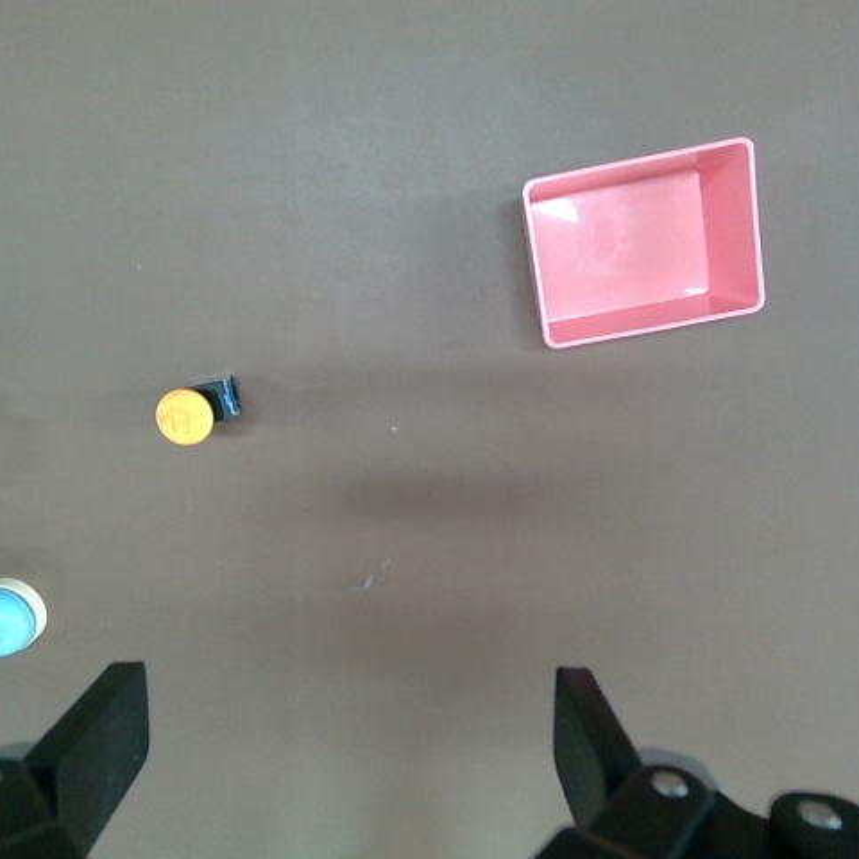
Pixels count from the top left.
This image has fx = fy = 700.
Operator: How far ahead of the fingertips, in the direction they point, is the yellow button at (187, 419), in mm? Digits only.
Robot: 315
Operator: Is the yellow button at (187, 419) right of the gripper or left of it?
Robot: left
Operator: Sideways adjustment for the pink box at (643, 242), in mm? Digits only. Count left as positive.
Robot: -190
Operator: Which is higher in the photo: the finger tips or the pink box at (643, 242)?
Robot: the pink box at (643, 242)
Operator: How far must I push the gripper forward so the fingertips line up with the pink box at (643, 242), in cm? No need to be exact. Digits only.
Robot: 36
